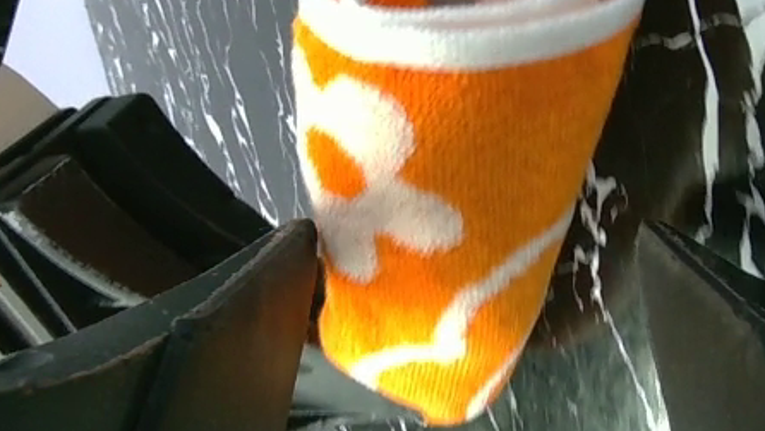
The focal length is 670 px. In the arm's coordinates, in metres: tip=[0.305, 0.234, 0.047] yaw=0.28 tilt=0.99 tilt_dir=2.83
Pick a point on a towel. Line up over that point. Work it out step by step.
Towel: pixel (450, 121)
Going straight down, the gripper lands at: (474, 237)
Offset right in the picture ≈ 0.014 m, ignoring height (the point only appears left of the landing spot because of the viewpoint)
Offset up in the picture ≈ 0.034 m
Picture right, in the arm's axes = (cos(yaw), sin(yaw)) = (cos(0.28), sin(0.28)) = (0.961, 0.276)
Picture up, in the arm's axes = (-sin(yaw), cos(yaw)) = (-0.276, 0.961)
Move = offset right × picture right + offset up × picture up = 0.014 × (0.961, 0.276) + 0.034 × (-0.276, 0.961) = (0.004, 0.037) m
Target = tip + move = (0.305, 0.234) + (0.004, 0.037) = (0.309, 0.271) m
Length of the move = √(0.004² + 0.037²) = 0.037 m
Lined up already (within 0.02 m)? 0.037 ≥ 0.02, so no
